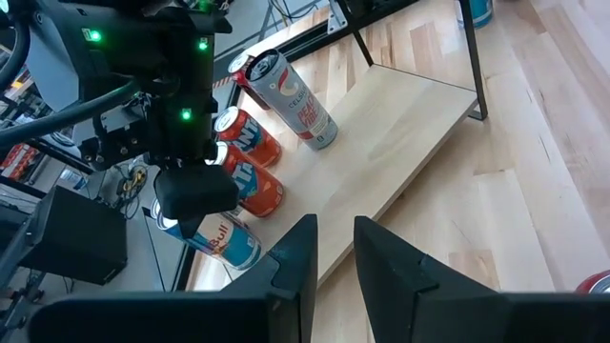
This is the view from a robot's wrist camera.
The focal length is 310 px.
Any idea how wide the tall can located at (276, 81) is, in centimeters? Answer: Approximately 5.2 centimeters.
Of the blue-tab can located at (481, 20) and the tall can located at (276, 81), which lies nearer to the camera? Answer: The tall can.
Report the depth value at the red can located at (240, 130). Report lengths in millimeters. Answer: Approximately 525 millimeters.
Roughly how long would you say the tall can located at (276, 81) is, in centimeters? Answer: Approximately 16.1 centimeters.
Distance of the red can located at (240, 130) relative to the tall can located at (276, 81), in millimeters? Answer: Approximately 166 millimeters.
